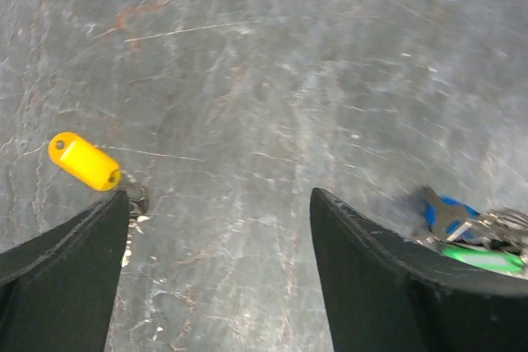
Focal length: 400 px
Gripper aimed at the yellow-tagged key, within 0.04m? Reply YES or NO.
Answer: NO
Quick check: fingertips to the yellow-tagged key, along the approach axis, how far, in m?
Answer: 0.07
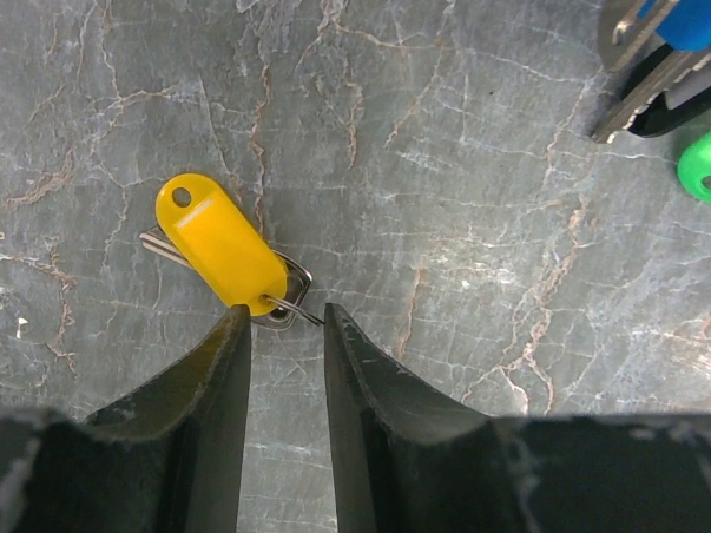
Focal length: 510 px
Gripper aimed at the yellow tag, within 0.014m? Reply YES or NO.
Answer: NO
Quick check: fingertips to the yellow tag, along the approach axis, how far, in m?
Answer: 0.01
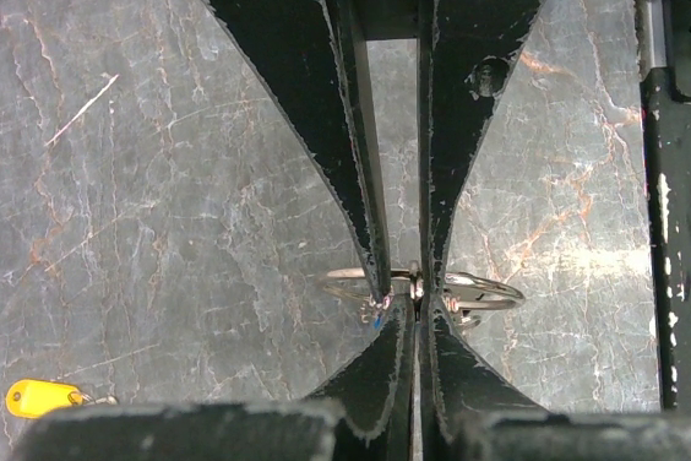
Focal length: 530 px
Quick check: fingertips to the yellow tag seen at 36,397, along the approach axis, how far, in m?
Answer: 0.05
